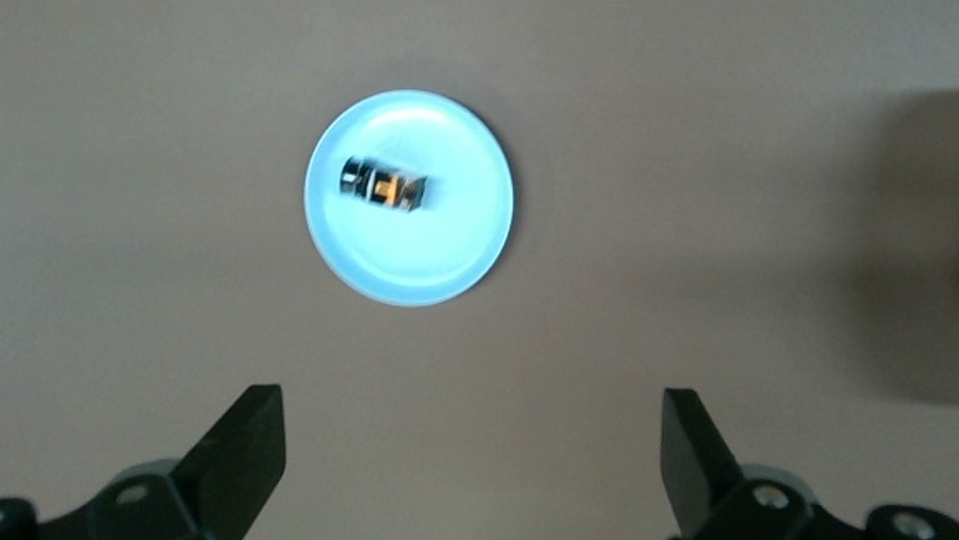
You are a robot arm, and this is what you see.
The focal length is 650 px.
From where this photo was taken, how far away is the light blue plate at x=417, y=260 in mm?
about 570 mm

fingertips to the orange switch, forward component along the approach axis only in mm?
about 376 mm

Work out how far left or right the light blue plate is from the claw. Answer in mm.
75 mm left

Move the end effector until it points at the orange switch — how far in each direction, sideways and vertical in mm?
95 mm left and 25 mm up

